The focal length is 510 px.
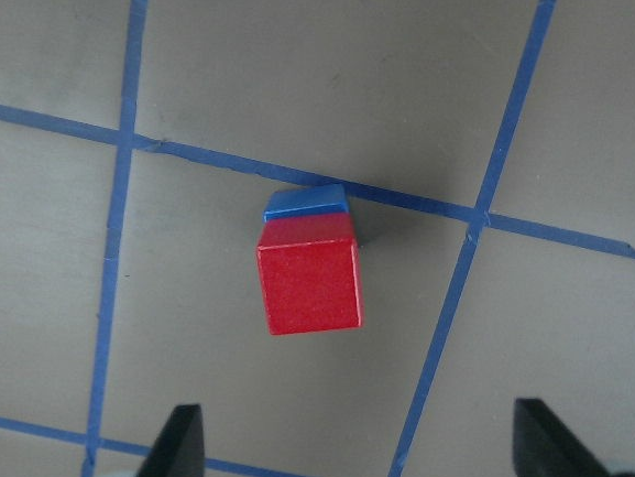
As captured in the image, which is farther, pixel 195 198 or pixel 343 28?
pixel 195 198

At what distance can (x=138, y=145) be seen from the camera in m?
0.33

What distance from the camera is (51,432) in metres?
0.40

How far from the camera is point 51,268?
14.09 inches

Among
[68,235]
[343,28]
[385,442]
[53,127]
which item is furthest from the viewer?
[385,442]

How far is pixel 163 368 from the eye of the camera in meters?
0.38

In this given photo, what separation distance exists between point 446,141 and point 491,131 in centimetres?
2.9

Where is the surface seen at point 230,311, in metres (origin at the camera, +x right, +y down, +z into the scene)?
(-0.062, 0.052, 0.367)

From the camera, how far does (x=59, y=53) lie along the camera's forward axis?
314 mm

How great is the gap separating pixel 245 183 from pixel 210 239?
0.05 meters

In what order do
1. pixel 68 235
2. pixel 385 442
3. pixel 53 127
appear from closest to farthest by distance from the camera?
pixel 53 127, pixel 68 235, pixel 385 442

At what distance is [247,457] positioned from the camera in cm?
40.6

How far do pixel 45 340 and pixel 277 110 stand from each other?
23.9 cm

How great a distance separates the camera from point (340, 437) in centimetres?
39.9

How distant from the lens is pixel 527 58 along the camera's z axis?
0.31 meters

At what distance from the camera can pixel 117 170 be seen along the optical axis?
0.34m

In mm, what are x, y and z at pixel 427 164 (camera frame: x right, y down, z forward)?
(72, -48, 332)

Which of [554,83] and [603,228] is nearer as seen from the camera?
[554,83]

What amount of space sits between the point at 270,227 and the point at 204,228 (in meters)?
0.09

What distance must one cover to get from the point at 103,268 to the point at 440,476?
30.2cm

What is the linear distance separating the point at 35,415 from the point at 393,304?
11.32 inches

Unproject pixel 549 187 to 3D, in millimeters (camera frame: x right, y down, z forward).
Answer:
(152, -33, 336)

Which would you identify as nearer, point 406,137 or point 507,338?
point 406,137
